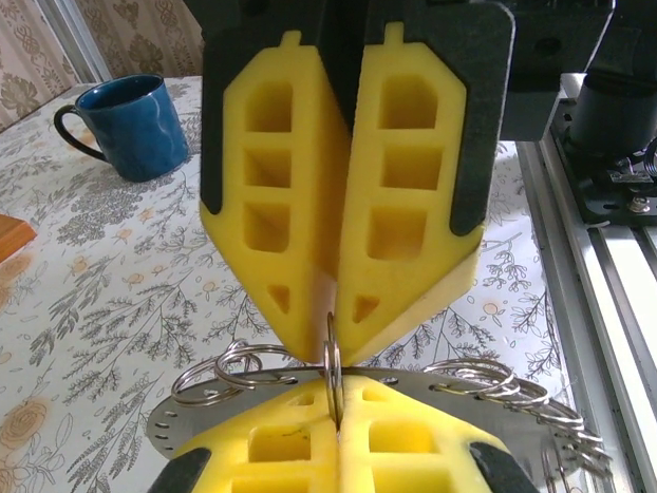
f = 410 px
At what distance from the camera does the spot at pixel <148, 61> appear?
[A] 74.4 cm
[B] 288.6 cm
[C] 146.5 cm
[A]
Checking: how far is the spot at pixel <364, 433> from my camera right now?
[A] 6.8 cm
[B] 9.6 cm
[A]
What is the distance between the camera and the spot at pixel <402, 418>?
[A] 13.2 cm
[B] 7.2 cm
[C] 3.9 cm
[B]
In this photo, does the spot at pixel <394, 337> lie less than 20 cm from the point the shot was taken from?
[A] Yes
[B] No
[A]
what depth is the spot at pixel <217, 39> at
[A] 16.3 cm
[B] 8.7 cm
[B]
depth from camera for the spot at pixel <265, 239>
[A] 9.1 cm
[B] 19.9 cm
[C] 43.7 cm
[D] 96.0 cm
[A]
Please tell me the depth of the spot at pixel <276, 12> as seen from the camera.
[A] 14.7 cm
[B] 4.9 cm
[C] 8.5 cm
[C]
